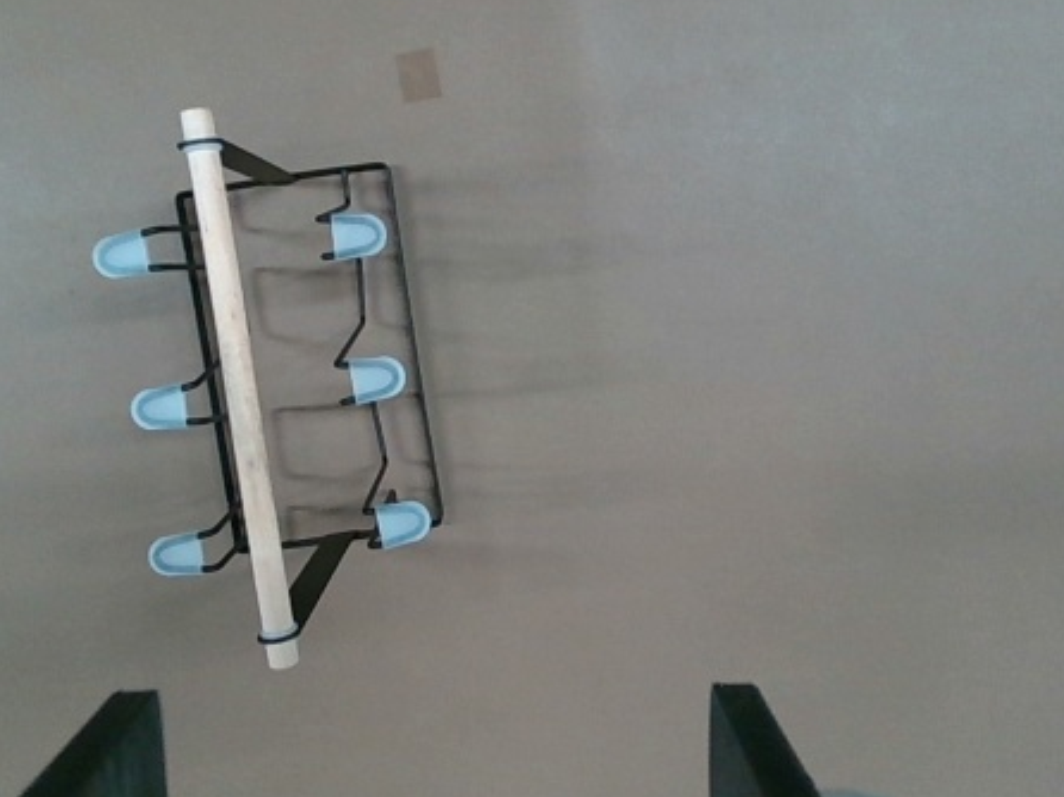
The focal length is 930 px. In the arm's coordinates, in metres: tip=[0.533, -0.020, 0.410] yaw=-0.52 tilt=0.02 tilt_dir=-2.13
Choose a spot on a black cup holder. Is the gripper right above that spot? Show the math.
Black cup holder: pixel (282, 397)
Where the gripper would land: (483, 381)
Error right in the picture ≈ -0.125 m
Error up in the picture ≈ -0.008 m
Picture right, in the arm's axes = (cos(yaw), sin(yaw)) = (cos(-0.52), sin(-0.52)) = (0.868, -0.497)
Picture up, in the arm's axes = (-sin(yaw), cos(yaw)) = (0.497, 0.868)
Move = error right × picture right + error up × picture up = -0.125 × (0.868, -0.497) + (-0.008) × (0.497, 0.868) = (-0.112, 0.055) m
Goal = tip + move = (0.533, -0.020) + (-0.112, 0.055) = (0.421, 0.035) m
Length of the move = √((-0.112)² + 0.055²) = 0.125 m
Lined up (within 0.02 m)? 0.125 ≥ 0.02, so no
